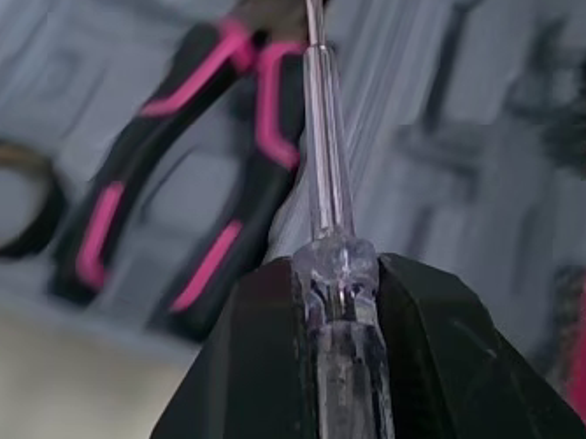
For this image, determine the depth of the spot at pixel (239,225).
about 182 millimeters
Camera distance of the spot at pixel (318,32)?
about 122 millimeters
Which one's nearer, the spot at pixel (434,336) or the spot at pixel (79,183)?
the spot at pixel (434,336)
Give me the range from the camera to the spot at pixel (572,58).
about 214 millimeters
